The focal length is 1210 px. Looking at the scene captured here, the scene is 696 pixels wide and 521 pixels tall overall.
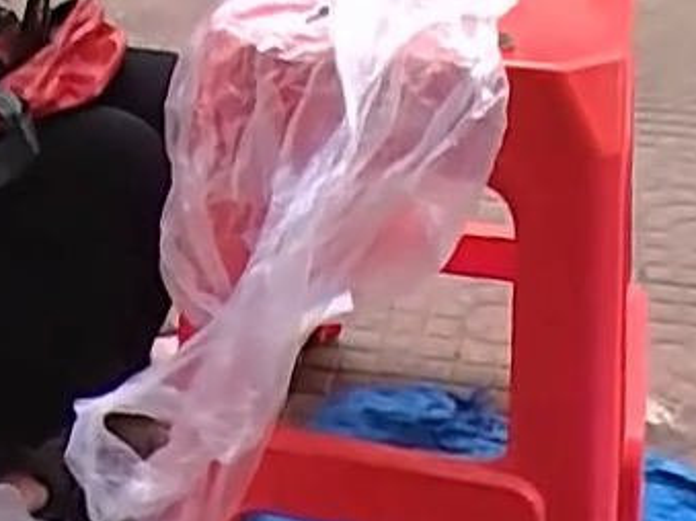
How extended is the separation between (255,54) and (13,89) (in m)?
0.23

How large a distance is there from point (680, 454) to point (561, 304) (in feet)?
1.38

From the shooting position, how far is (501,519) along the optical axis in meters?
0.92

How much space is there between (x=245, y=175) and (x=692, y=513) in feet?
1.89

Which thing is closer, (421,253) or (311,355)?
(421,253)

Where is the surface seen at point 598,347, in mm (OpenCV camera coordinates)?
(192, 66, 939)

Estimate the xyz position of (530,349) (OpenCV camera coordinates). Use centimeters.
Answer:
(14.6, 7.1, 97.7)

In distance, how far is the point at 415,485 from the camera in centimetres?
92.4

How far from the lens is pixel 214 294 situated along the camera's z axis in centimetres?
88.7

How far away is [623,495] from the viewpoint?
1017mm

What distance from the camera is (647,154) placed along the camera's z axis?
5.860 feet

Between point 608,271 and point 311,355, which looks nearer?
point 608,271

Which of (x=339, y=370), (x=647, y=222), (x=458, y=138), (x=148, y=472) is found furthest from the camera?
(x=647, y=222)

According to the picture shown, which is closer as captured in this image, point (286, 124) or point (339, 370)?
point (286, 124)

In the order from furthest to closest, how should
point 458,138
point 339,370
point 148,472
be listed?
point 339,370 → point 148,472 → point 458,138

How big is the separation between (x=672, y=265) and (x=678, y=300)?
6.3 centimetres

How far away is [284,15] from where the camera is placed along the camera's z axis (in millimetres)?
867

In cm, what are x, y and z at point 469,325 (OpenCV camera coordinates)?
(14.3, 7.6, 144.7)

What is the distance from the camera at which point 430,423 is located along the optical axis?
1208mm

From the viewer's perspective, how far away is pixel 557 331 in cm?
94.4

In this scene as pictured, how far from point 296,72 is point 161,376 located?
0.23 m

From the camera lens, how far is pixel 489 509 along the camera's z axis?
918 mm

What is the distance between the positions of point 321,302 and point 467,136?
0.16 metres
